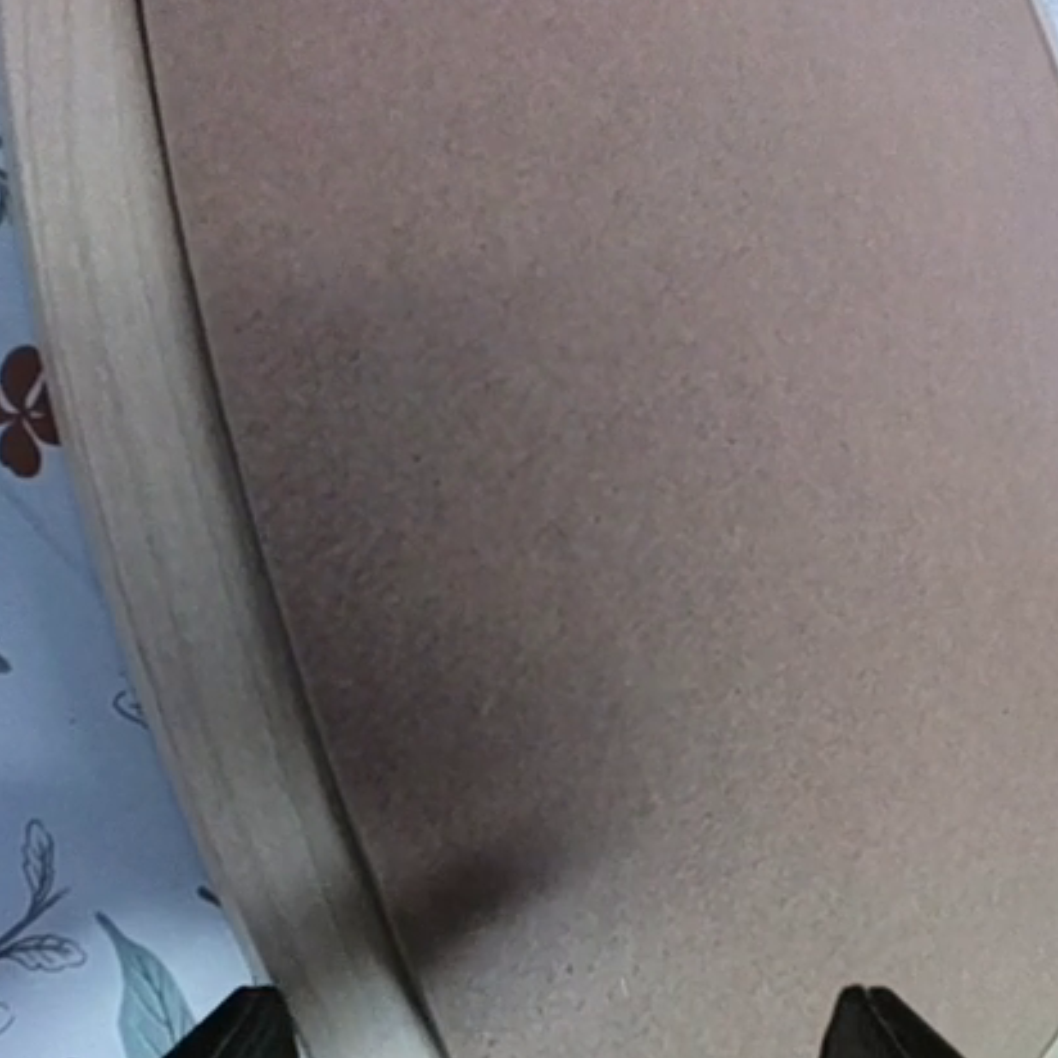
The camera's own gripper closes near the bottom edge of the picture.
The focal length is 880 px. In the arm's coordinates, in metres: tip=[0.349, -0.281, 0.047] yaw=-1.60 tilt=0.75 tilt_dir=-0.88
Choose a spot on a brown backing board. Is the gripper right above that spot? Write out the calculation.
Brown backing board: pixel (684, 389)
Going straight down, the gripper lands at: (462, 969)
Gap right in the picture ≈ 0.042 m
Gap up in the picture ≈ 0.086 m
Picture right, in the arm's axes = (cos(yaw), sin(yaw)) = (cos(-1.60), sin(-1.60)) = (-0.029, -1.000)
Picture up, in the arm's axes = (-sin(yaw), cos(yaw)) = (1.000, -0.029)
Move = gap right × picture right + gap up × picture up = 0.042 × (-0.029, -1.000) + 0.086 × (1.000, -0.029) = (0.085, -0.044) m
Goal = tip + move = (0.349, -0.281) + (0.085, -0.044) = (0.434, -0.325) m
Length of the move = √(0.085² + (-0.044)²) = 0.096 m
Lined up (within 0.02 m)? 0.096 ≥ 0.02, so no
